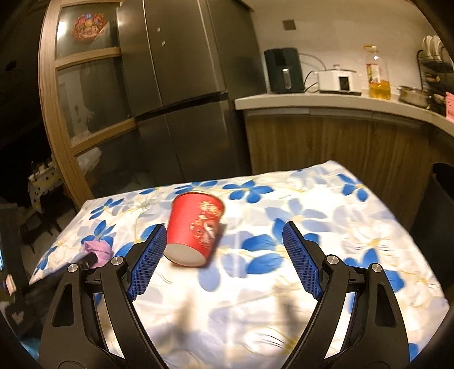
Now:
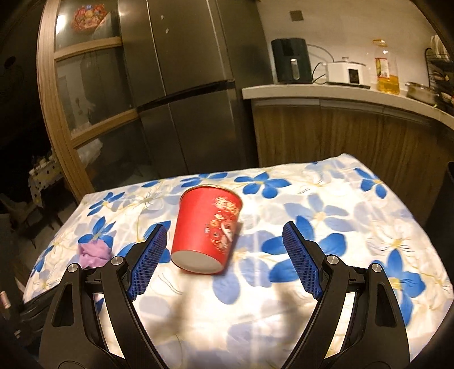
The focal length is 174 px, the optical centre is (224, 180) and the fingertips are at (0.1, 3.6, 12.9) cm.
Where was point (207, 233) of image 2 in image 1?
[192, 231]
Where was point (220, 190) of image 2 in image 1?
[205, 195]
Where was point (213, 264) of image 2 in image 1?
[198, 258]
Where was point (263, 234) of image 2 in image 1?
[243, 234]
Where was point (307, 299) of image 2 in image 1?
[279, 289]
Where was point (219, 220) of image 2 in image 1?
[202, 220]
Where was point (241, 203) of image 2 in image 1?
[223, 206]
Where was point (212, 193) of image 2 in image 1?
[199, 198]
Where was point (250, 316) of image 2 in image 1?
[228, 302]
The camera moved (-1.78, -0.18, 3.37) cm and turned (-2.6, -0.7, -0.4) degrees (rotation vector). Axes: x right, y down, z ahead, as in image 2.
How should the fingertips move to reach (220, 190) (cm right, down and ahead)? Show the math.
Match in image 1: (205, 195)
Lens distortion: small
With the camera's turn undone = (205, 195) rotated by (2.6, 0.7, 0.4) degrees = (207, 187)
Shift in x = 207 - 220 = -13 px
Pixels from centre = 207 - 224 = -17 px
Depth = (focal length * move right - pixels from centre * move ahead) / shift = (174 * (-1.78) - (-17) * 3.37) / (-13) = (-309.72 - (-57.29)) / (-13) = -252.43 / (-13) = 19.4 cm
Right of the camera = (x - centre x) * depth / focal length = (220 - 224) * 19.4 / 174 = -0.4 cm
Down from the camera = (y - centre y) * depth / focal length = (190 - 180) * 19.4 / 174 = 1.1 cm
Offset = (right, down, depth) - fingertips = (-0.4, 1.1, 19.4) - (0.1, 3.6, 12.9) = (-0.5, -2.5, 6.5) cm
If I closed now, would that point be between the fingertips? no
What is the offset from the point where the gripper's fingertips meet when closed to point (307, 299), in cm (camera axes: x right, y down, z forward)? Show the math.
Match in image 1: (279, 289)
Lens distortion: too large to triangulate
Depth by eye ≈ 11.5 cm
Right of the camera ≈ 7.4 cm
Down from the camera ≈ 10.6 cm
Offset = (right, down, depth) - fingertips = (7.4, 10.6, 11.5) - (0.1, 3.6, 12.9) = (7.3, 7.0, -1.4) cm
If I closed now, would that point be between the fingertips? no
